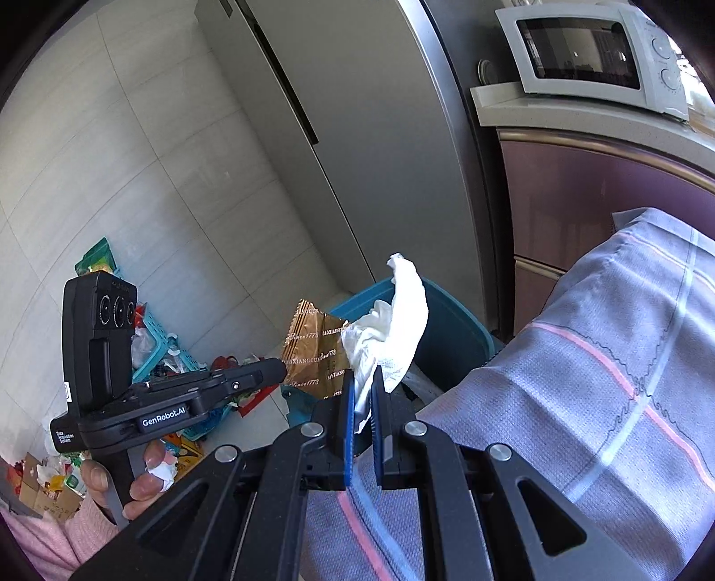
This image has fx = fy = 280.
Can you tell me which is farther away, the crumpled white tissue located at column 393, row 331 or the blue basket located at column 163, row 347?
The blue basket.
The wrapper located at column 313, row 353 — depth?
204 millimeters.
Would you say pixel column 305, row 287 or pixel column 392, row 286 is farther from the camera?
Pixel column 305, row 287.
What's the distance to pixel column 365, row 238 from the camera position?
945 millimeters.
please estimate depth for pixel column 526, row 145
388 millimeters.
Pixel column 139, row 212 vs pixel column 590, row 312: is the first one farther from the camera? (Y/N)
Y.
